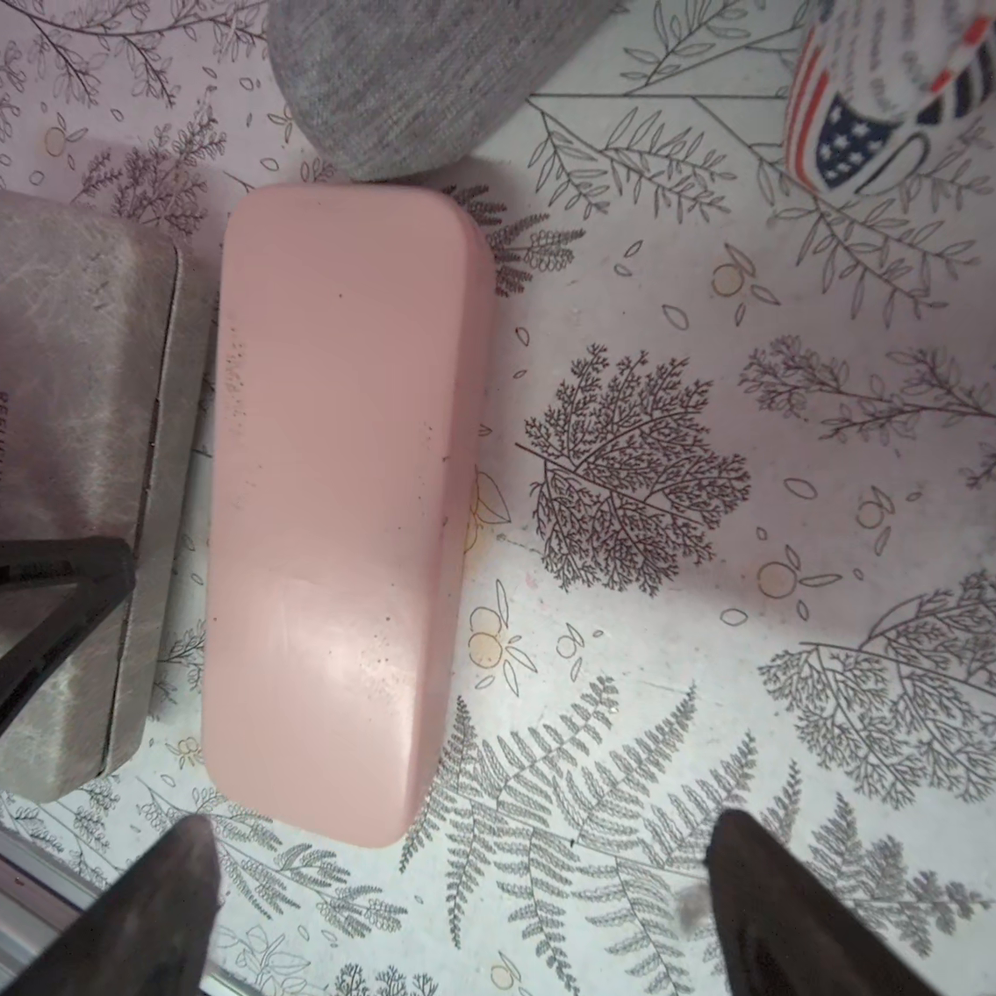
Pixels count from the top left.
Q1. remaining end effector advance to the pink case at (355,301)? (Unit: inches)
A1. 3.6 inches.

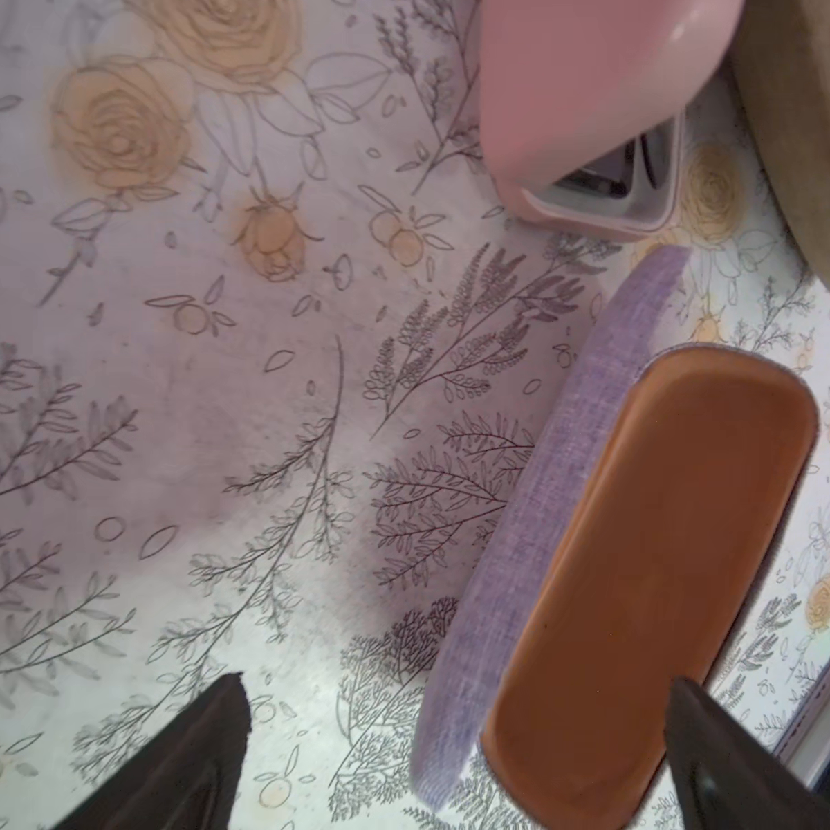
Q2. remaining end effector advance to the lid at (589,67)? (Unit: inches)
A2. 2.4 inches.

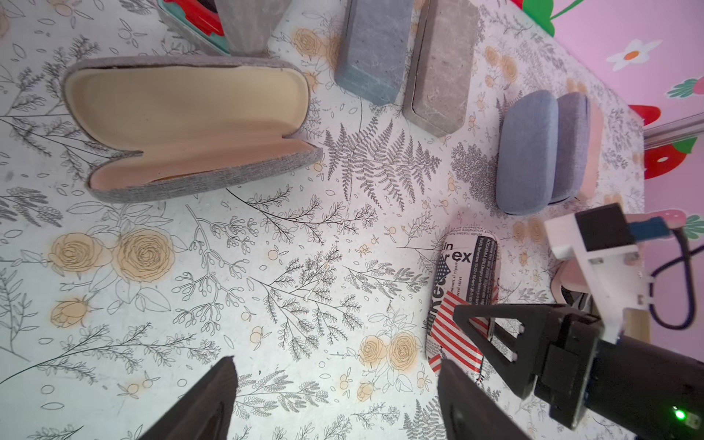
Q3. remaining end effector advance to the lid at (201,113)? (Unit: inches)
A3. 5.9 inches.

